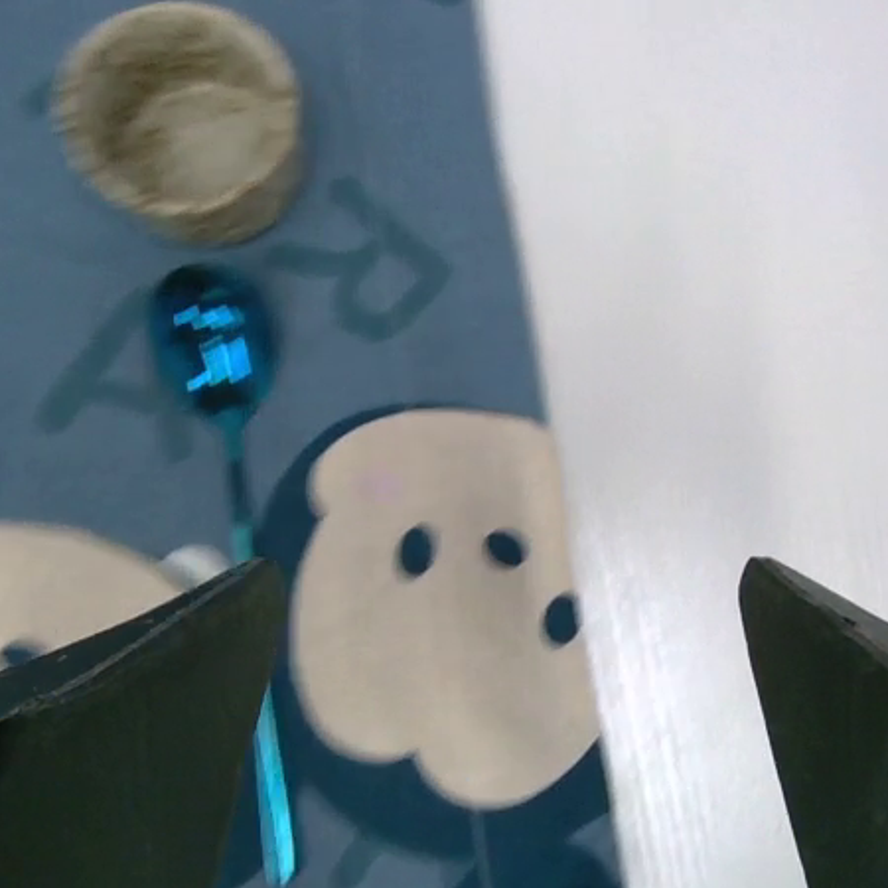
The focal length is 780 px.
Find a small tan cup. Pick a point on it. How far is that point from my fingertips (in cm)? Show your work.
Where the fingertips would meet: at (509, 577), depth ~ 14.9 cm
Small tan cup: at (180, 121), depth ~ 27.4 cm
Ahead = object depth - fingertip depth = 27.4 - 14.9 = 12.5 cm
Right of the fingertips ~ -12.1 cm
Down from the fingertips ~ -14.6 cm
Straight-line distance = sqrt(ahead**2 + right**2 + down**2) = sqrt(12.5**2 + (-12.1)**2 + (-14.6)**2) = 22.7 cm
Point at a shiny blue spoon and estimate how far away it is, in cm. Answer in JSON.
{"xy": [210, 358], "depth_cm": 25.0}
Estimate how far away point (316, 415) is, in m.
0.275
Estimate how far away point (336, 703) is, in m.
0.265
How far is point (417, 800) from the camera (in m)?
0.264
